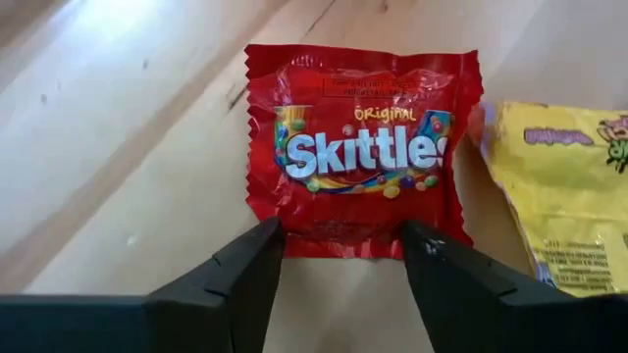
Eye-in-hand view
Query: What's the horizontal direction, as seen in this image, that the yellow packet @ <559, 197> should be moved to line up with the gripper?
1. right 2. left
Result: 2. left
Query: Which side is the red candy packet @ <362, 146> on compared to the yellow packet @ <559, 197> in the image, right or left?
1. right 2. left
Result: 2. left
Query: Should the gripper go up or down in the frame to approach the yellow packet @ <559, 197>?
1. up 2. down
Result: 1. up
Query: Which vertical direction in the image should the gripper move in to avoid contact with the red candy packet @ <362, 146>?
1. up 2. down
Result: 2. down
